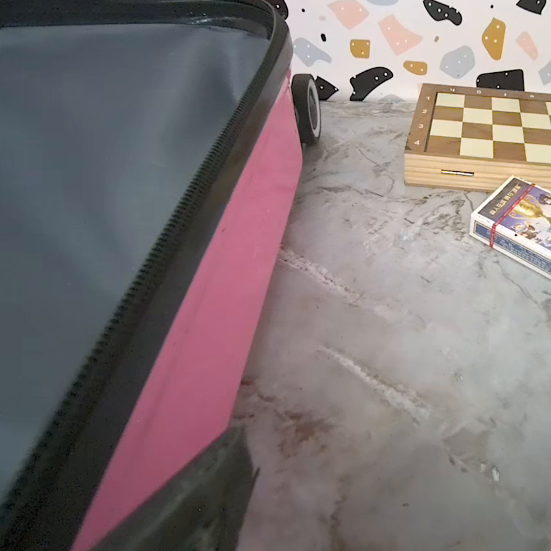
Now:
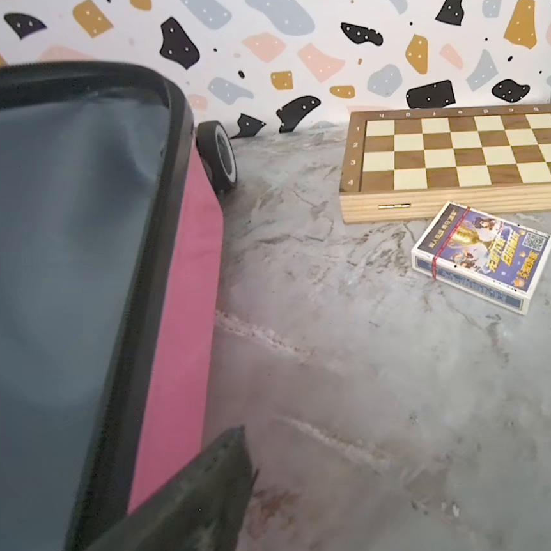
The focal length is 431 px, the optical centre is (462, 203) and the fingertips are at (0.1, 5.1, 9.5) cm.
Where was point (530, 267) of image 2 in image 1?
out of view
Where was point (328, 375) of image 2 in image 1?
[375, 318]
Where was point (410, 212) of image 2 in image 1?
[472, 182]
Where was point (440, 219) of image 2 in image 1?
[502, 190]
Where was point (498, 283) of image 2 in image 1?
out of view
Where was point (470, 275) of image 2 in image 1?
[530, 247]
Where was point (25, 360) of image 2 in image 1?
[106, 244]
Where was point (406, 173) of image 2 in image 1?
[472, 142]
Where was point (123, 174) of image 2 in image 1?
[220, 97]
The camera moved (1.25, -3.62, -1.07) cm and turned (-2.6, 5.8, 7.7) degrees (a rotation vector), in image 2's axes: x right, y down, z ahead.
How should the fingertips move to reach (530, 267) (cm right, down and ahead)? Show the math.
In image 1: out of view, so can't triangulate
Depth by eye ≈ 29.3 cm
Right of the camera ≈ 4.6 cm
Down from the camera ≈ 4.1 cm
Offset = (right, down, depth) - fingertips = (4.6, 4.1, 29.3) - (0.1, 5.1, 9.5) = (4.5, -1.0, 19.8) cm
Would the fingertips close on that exact spot? no
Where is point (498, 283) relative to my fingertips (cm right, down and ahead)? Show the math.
In image 1: out of view, so can't triangulate
Depth by eye ≈ 28.3 cm
Right of the camera ≈ 2.3 cm
Down from the camera ≈ 4.9 cm
Offset = (right, down, depth) - fingertips = (2.3, 4.9, 28.3) - (0.1, 5.1, 9.5) = (2.2, -0.2, 18.8) cm
Would the fingertips close on that exact spot? no
